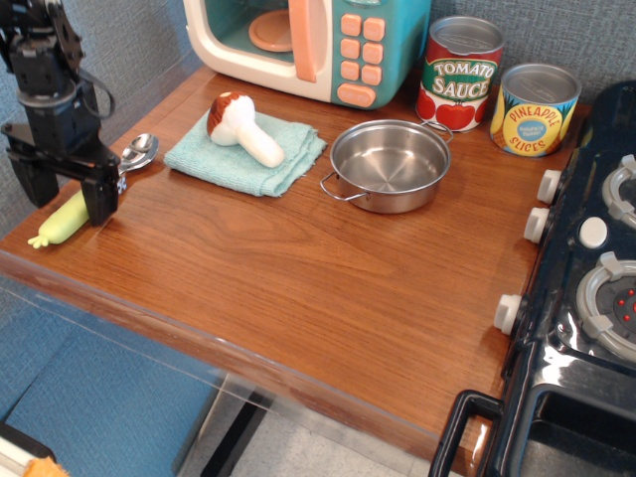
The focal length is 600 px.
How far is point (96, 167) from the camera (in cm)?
45.8
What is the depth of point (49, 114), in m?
0.427
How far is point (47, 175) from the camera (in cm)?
49.8
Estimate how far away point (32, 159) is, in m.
0.476
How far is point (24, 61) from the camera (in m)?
0.402
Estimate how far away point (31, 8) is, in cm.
35.4
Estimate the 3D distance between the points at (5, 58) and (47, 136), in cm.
6.0
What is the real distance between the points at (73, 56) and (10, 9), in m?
0.077
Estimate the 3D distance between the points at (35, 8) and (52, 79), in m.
0.061
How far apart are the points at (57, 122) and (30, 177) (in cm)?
7.3
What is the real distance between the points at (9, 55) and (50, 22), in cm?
4.0
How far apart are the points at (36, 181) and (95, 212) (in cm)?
6.0
